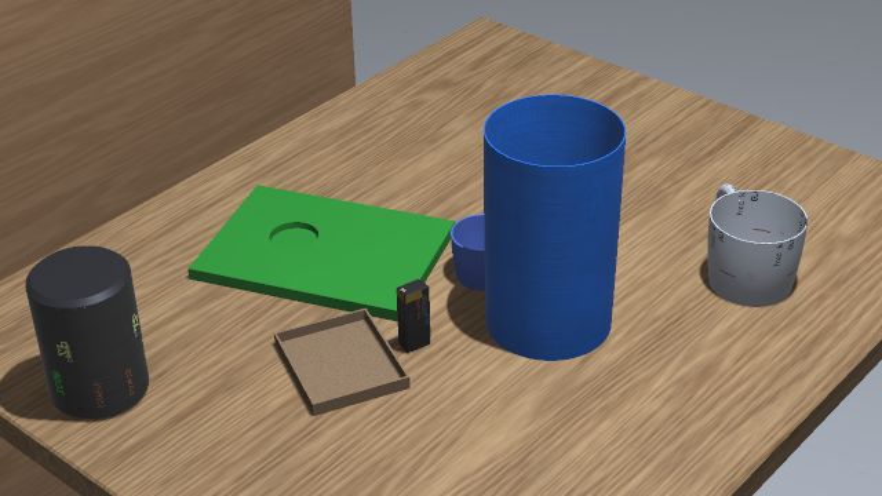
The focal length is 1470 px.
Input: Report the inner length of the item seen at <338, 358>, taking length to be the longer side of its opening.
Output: Approximately 8.9 centimeters.
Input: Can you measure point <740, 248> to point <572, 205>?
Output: Approximately 17.6 centimeters.
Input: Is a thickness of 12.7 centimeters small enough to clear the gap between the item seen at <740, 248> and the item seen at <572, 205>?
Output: Nope.
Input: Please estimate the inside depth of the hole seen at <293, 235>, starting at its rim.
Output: Approximately 0.7 centimeters.
